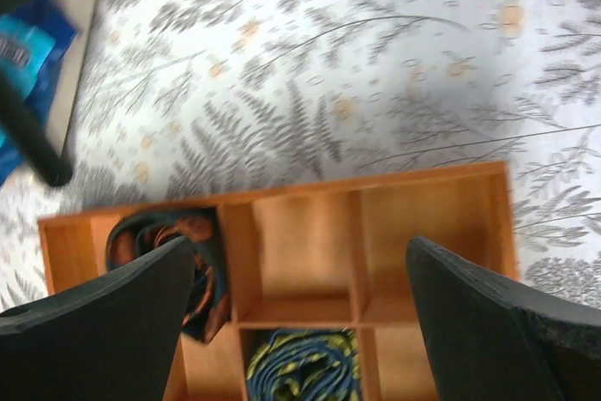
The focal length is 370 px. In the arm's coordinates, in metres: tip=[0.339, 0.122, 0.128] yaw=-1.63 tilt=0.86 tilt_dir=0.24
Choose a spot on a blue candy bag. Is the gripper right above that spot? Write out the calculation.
Blue candy bag: pixel (26, 39)
Spot straight below the gripper: (355, 214)
Error right in the image ≈ -0.245 m
Error up in the image ≈ 0.132 m
Image right, in the arm's axes = (cos(yaw), sin(yaw)) = (cos(-1.63), sin(-1.63)) = (-0.059, -0.998)
Image up, in the arm's axes = (-sin(yaw), cos(yaw)) = (0.998, -0.059)
Move = error right * image right + error up * image up = -0.245 * (-0.059, -0.998) + 0.132 * (0.998, -0.059) = (0.146, 0.237) m
Target = tip + move = (0.339, 0.122) + (0.146, 0.237) = (0.485, 0.359) m
Length of the move = sqrt(0.146^2 + 0.237^2) = 0.278 m
Lined up (within 0.02 m)? 0.278 >= 0.02, so no
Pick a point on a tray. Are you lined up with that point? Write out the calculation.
Tray: pixel (316, 235)
Spot straight below the gripper: (355, 214)
Error right in the image ≈ -0.030 m
Error up in the image ≈ -0.017 m
Image right, in the arm's axes = (cos(yaw), sin(yaw)) = (cos(-1.63), sin(-1.63)) = (-0.059, -0.998)
Image up, in the arm's axes = (-sin(yaw), cos(yaw)) = (0.998, -0.059)
Move = error right * image right + error up * image up = -0.030 * (-0.059, -0.998) + (-0.017) * (0.998, -0.059) = (-0.015, 0.031) m
Target = tip + move = (0.339, 0.122) + (-0.015, 0.031) = (0.324, 0.153) m
Length of the move = sqrt((-0.015)^2 + 0.031^2) = 0.034 m
Lined up (within 0.02 m)? 0.034 >= 0.02, so no
